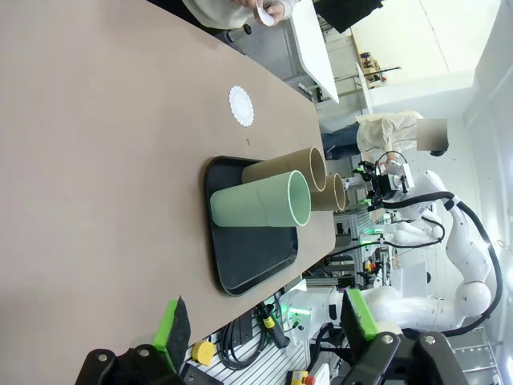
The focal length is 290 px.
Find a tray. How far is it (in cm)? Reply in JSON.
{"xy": [249, 265], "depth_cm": 58.1}
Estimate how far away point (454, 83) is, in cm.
292.7
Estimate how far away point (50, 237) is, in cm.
26.1
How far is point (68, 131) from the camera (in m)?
0.293
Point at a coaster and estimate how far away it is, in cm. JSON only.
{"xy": [241, 107], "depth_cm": 63.8}
